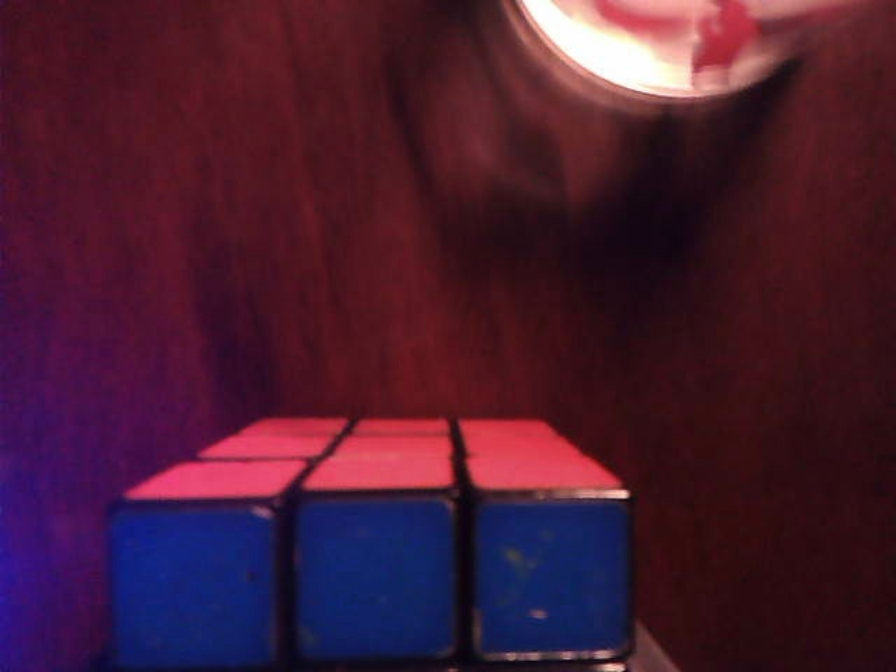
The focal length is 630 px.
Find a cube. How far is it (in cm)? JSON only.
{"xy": [198, 535], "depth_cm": 6.9}
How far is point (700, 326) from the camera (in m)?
0.13
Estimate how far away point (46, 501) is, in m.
0.13
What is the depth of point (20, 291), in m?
0.13
